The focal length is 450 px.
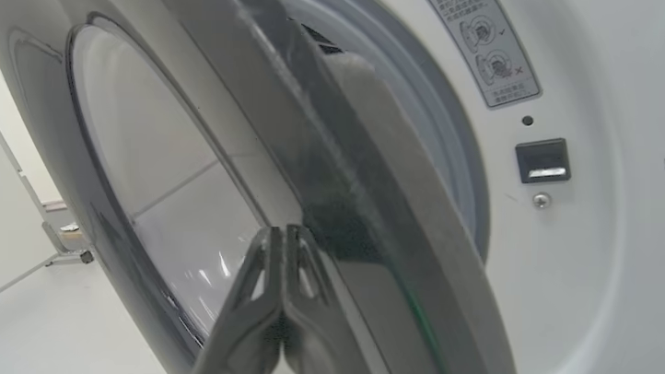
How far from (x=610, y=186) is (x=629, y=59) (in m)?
0.06

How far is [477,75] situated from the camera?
239 mm

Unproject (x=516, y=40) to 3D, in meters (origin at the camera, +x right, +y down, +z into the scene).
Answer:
(0.086, -0.069, 0.221)

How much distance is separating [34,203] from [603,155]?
2.38 metres

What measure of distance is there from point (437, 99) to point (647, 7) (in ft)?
0.32

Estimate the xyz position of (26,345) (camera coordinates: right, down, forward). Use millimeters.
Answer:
(-1025, 536, 1422)

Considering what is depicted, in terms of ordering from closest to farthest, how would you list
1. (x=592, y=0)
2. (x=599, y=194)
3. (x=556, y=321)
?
(x=592, y=0), (x=599, y=194), (x=556, y=321)

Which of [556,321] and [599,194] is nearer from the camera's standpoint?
[599,194]

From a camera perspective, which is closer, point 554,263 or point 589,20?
point 589,20

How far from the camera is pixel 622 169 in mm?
213

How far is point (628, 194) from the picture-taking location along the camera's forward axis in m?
0.22

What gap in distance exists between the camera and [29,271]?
6.624 ft

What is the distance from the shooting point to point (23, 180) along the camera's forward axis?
1982 millimetres

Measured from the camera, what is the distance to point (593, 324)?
0.869 feet

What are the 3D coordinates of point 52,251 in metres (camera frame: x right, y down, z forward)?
(-1.375, 0.323, 2.103)

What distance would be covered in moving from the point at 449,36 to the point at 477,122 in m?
0.05

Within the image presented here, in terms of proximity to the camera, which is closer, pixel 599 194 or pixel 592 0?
pixel 592 0

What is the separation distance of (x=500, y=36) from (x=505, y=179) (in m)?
0.08

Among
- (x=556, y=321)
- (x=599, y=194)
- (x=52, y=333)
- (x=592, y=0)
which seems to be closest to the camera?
(x=592, y=0)

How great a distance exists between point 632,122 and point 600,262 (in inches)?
3.33

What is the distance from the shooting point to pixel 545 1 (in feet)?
0.65

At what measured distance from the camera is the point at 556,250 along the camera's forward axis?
0.864 feet

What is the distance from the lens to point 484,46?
0.23 metres
